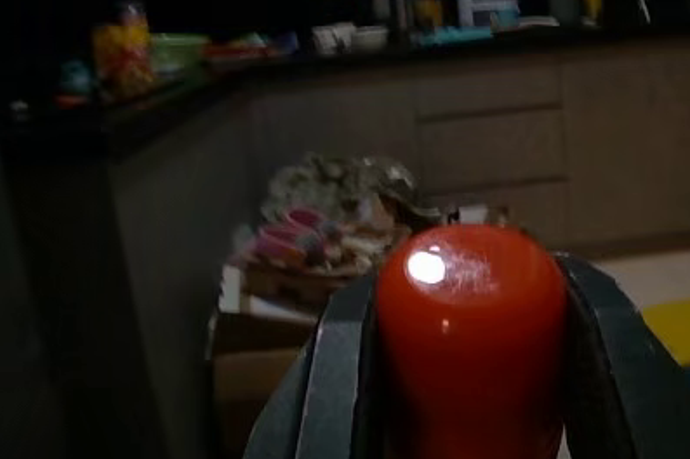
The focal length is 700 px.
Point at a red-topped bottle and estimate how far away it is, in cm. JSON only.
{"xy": [471, 331], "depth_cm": 8.1}
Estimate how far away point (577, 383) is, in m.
0.085
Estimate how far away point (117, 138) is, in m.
1.069
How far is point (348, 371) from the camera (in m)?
0.078
